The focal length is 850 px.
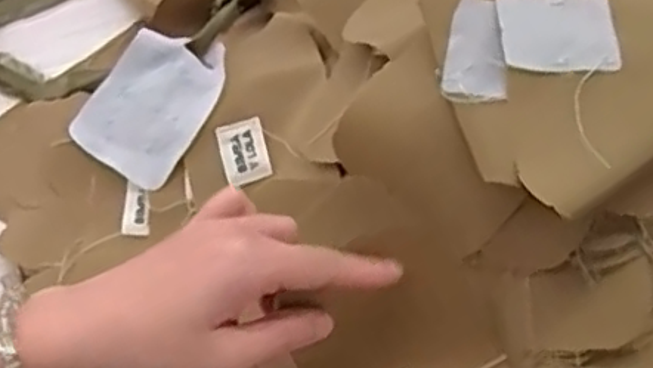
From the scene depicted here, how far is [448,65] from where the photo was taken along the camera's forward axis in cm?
41.3

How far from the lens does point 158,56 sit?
534 mm

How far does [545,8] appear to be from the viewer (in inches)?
16.56

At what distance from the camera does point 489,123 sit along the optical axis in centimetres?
39.8

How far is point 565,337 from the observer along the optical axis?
0.41 metres

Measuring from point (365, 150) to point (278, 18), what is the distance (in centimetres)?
17.5

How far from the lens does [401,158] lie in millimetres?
425

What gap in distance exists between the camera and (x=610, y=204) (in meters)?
0.40

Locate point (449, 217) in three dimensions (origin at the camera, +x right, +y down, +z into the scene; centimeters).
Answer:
(6.0, 1.7, 42.5)

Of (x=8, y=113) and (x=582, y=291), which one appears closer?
(x=582, y=291)

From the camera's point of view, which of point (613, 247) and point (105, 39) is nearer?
point (613, 247)

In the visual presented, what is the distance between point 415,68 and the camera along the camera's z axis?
429 mm

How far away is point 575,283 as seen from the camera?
0.42 meters

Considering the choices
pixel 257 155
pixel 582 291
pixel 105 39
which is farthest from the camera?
pixel 105 39

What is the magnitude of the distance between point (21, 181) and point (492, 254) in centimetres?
30.3

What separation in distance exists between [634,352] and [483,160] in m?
0.12

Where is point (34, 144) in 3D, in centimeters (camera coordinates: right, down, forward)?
(-19.1, -2.6, 54.5)

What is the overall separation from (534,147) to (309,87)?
0.17 m

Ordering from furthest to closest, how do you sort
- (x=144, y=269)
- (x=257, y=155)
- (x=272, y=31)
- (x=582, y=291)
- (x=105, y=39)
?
(x=105, y=39), (x=272, y=31), (x=257, y=155), (x=582, y=291), (x=144, y=269)

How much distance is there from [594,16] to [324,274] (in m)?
0.18

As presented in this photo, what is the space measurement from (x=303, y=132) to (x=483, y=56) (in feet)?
0.42

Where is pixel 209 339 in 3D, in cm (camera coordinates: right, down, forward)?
(-5.0, 6.6, 35.8)

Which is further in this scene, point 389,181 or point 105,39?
point 105,39
